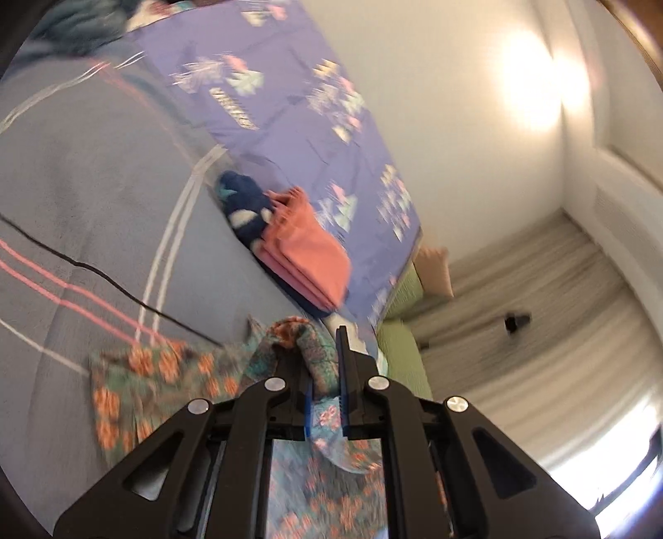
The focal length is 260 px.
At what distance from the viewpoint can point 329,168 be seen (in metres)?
0.865

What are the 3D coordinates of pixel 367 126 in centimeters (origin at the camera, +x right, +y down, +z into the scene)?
(17.7, -63.9, 99.9)

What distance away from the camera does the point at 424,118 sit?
3.444 feet

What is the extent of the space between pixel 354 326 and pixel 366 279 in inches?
12.65

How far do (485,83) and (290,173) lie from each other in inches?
47.65

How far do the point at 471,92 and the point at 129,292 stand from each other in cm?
153.1

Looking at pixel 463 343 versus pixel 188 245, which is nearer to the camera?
pixel 188 245

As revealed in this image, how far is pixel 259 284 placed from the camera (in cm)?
34.8

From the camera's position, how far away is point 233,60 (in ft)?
1.709

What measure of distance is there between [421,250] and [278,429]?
5.044 ft

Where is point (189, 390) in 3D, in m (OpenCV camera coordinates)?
(-0.103, 0.090, 0.155)

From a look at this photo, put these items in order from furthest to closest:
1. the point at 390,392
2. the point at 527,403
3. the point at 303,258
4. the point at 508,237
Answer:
the point at 508,237
the point at 527,403
the point at 303,258
the point at 390,392

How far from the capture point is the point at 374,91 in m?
0.947

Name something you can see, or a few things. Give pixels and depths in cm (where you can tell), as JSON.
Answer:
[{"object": "folded coral garment", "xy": [307, 253], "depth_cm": 45.3}, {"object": "thin black cable", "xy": [103, 275]}, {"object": "small floral garment", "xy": [166, 373], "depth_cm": 14.4}, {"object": "blue-grey bedspread", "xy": [83, 199]}]

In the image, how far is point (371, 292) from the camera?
1.158m

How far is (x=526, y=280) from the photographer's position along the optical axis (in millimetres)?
1350

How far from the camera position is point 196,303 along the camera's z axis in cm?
21.5

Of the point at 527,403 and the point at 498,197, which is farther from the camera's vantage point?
the point at 498,197
